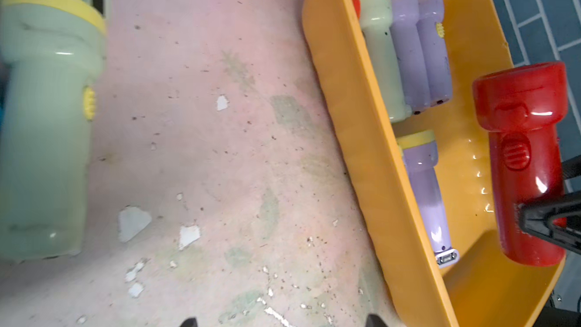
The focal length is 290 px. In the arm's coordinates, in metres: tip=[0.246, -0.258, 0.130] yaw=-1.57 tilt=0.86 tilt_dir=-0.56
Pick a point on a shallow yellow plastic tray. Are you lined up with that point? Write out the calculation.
Shallow yellow plastic tray: at (472, 306)
Going straight down, the gripper lands at: (187, 272)
Offset right in the image ≈ 0.273 m
Offset up in the image ≈ -0.047 m
Image right, in the arm's axes = (cos(yaw), sin(yaw)) = (cos(-1.57), sin(-1.57)) = (0.001, -1.000)
Image up, in the arm's axes = (-sin(yaw), cos(yaw)) = (1.000, 0.001)
Move = offset right × image right + offset up × image up = 0.273 × (0.001, -1.000) + (-0.047) × (1.000, 0.001) = (-0.047, -0.273) m
Target = tip + move = (0.246, -0.258) + (-0.047, -0.273) = (0.199, -0.531) m
Distance to move = √((-0.047)² + (-0.273)²) = 0.277 m
Lined up (within 0.02 m)? 0.277 ≥ 0.02, so no
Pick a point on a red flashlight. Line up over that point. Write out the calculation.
Red flashlight: at (522, 95)
Going straight down, the gripper lands at: (187, 272)
Offset right in the image ≈ 0.163 m
Offset up in the image ≈ 0.100 m
Image right, in the arm's axes = (cos(yaw), sin(yaw)) = (cos(-1.57), sin(-1.57)) = (0.001, -1.000)
Image up, in the arm's axes = (-sin(yaw), cos(yaw)) = (1.000, 0.001)
Move = offset right × image right + offset up × image up = 0.163 × (0.001, -1.000) + 0.100 × (1.000, 0.001) = (0.100, -0.163) m
Target = tip + move = (0.246, -0.258) + (0.100, -0.163) = (0.346, -0.421) m
Distance to move = √(0.100² + (-0.163)²) = 0.191 m
Lined up before moving (within 0.02 m)? 0.191 ≥ 0.02, so no
